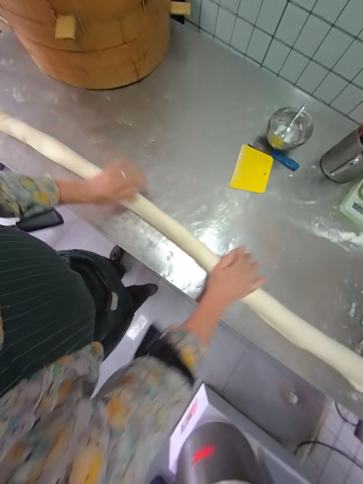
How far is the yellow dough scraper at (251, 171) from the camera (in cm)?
49.2
